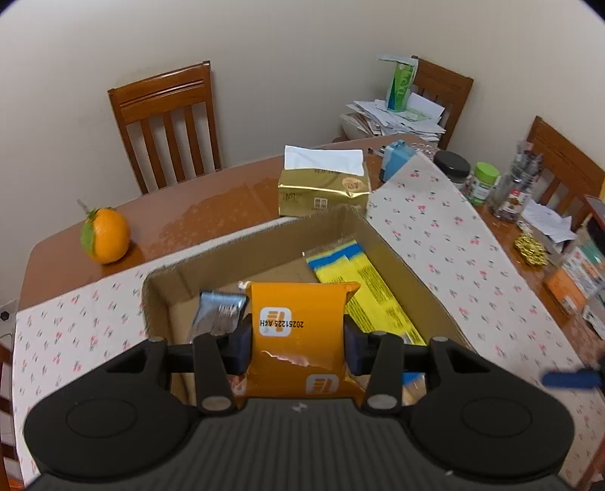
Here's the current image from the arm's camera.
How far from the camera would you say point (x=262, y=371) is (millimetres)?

128

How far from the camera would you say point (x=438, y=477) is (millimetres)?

34

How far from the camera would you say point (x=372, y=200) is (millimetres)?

456

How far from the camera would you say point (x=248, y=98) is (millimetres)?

1007

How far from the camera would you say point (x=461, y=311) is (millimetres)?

315

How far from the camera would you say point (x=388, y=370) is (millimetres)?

75

